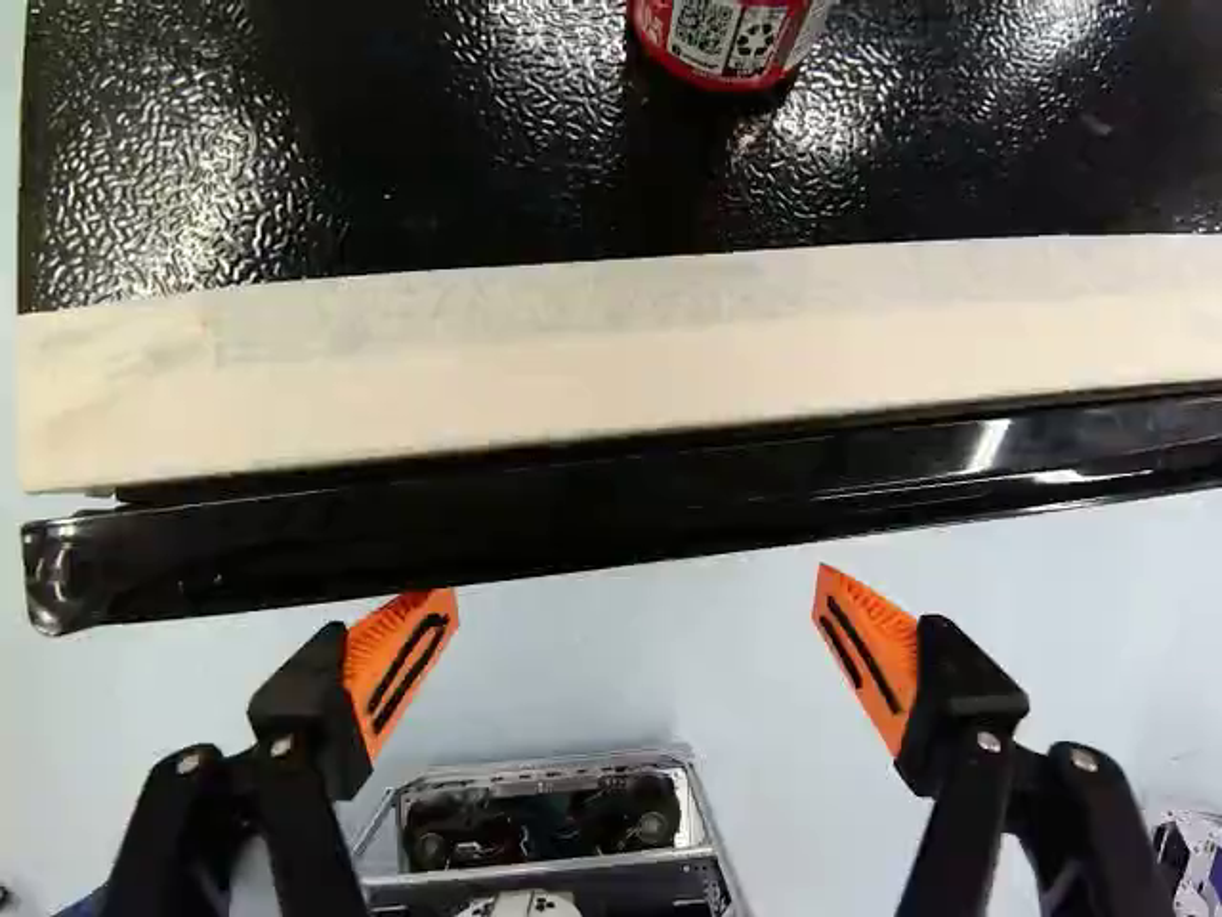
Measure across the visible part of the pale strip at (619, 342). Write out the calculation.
True size ≈ 4.9 cm
Endpoints: (612, 262), (628, 432)
Size in pixels = √((628 − 612)² + (432 − 262)²) = 171 px
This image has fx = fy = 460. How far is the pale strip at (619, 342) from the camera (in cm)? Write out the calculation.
Distance = focal length × true size / size in pixels = 460 × 4.9 / 171 = 13.2 cm
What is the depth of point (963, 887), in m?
0.078
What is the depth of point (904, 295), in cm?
13.8
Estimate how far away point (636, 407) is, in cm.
13.1
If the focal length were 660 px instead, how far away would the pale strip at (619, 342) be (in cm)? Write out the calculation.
Distance = focal length × true size / size in pixels = 660 × 4.9 / 171 = 18.9 cm
